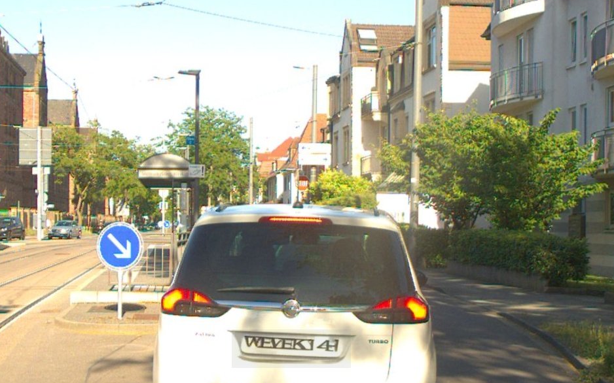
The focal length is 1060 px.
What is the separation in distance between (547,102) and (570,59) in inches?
60.2

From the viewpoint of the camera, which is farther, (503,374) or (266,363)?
(503,374)

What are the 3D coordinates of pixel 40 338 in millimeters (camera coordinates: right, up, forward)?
(-3547, -1869, 13848)

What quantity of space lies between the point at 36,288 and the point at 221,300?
18.1m

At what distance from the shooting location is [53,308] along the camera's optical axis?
18.1 metres

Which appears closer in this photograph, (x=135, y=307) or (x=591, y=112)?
(x=135, y=307)

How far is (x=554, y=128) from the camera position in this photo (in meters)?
35.1

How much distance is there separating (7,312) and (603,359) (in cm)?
975

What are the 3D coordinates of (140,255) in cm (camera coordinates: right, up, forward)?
(-237, -87, 1492)

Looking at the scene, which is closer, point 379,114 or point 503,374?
point 503,374

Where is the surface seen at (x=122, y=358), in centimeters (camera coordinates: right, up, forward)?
(-204, -176, 1151)

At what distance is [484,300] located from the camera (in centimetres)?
2177

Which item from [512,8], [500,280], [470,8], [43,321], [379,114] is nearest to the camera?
[43,321]

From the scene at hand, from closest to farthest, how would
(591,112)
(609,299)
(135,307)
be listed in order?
(135,307), (609,299), (591,112)

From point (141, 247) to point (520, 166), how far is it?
15.7 meters

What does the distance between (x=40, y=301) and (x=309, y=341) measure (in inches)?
565

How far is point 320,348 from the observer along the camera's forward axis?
6224 millimetres

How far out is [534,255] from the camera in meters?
24.3

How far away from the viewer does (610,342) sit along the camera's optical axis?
42.9ft

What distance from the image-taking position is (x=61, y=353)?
12.0m

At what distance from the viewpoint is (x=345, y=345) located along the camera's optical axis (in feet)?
20.4

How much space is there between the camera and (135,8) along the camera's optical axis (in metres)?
21.3

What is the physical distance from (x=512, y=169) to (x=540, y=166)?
0.73 meters
